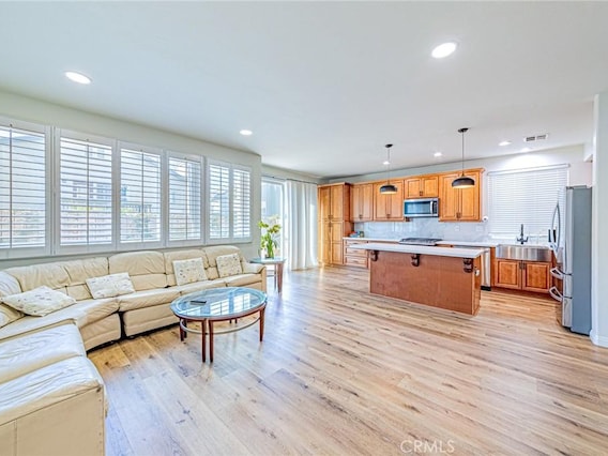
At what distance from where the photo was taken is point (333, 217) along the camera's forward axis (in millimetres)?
7974

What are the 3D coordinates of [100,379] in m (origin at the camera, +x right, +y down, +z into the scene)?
(-1.11, 0.82, 1.39)

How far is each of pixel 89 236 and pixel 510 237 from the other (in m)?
7.36

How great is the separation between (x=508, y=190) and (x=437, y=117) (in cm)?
332

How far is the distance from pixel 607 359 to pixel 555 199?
3513mm

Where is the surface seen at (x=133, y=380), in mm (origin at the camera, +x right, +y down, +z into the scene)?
(-1441, 1284, 2156)

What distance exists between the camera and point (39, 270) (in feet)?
9.04

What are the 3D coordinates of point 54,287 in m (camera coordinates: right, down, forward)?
(-2.73, 0.64, 2.77)

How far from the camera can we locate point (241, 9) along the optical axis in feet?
5.37

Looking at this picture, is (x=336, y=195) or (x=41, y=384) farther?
(x=336, y=195)

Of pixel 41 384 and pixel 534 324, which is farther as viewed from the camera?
pixel 534 324

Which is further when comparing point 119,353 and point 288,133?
point 288,133

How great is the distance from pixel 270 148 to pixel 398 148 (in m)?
2.43

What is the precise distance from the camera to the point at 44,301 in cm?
248

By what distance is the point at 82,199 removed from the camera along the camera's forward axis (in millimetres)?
3165

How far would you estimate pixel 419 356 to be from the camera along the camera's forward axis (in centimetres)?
256

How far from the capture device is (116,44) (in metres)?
1.98

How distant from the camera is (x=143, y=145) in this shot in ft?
12.2

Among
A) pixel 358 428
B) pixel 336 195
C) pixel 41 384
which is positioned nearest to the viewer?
pixel 41 384

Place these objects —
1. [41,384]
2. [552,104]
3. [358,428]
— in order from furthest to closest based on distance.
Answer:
[552,104] → [358,428] → [41,384]

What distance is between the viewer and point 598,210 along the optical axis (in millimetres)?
2825

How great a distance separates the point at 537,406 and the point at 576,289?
216cm

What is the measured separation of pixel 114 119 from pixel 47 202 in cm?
133
